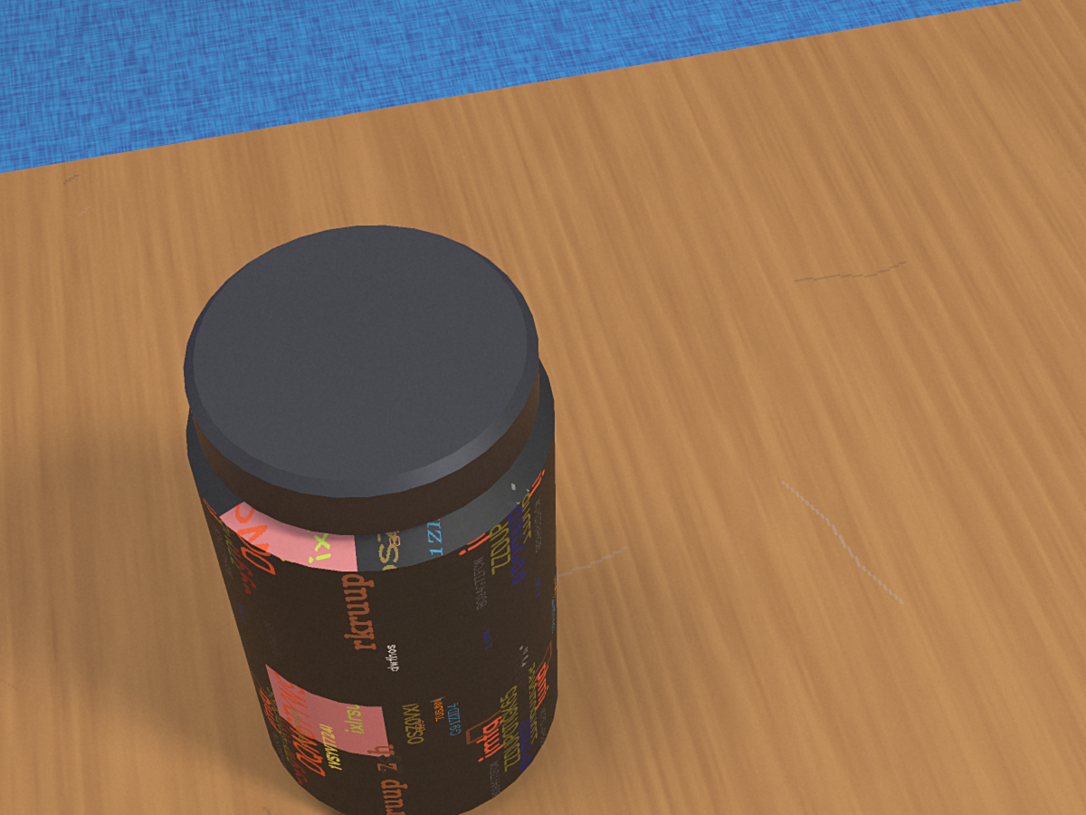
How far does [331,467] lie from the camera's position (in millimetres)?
282

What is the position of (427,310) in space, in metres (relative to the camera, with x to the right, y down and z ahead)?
(-0.020, -0.017, 0.303)

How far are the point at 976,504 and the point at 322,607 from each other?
0.635 feet

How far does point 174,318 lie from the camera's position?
471 millimetres

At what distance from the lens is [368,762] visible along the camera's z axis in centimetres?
35.0

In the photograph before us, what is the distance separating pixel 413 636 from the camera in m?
0.312

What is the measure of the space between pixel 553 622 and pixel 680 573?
6.8 centimetres

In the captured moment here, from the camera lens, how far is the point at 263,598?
31.2cm

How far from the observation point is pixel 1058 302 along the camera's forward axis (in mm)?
471

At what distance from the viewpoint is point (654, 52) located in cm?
149.8

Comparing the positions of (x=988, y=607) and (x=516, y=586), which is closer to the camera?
(x=516, y=586)

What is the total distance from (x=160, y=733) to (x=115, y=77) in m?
1.185

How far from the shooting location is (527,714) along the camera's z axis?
0.362m

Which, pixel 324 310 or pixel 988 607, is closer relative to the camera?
pixel 324 310

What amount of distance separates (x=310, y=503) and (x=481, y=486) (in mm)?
29

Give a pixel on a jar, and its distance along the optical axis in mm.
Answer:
[383, 512], 285 mm

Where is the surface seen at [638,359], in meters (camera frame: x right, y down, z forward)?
(0.026, -0.013, 0.460)

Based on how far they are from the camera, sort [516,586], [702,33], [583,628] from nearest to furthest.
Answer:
[516,586], [583,628], [702,33]
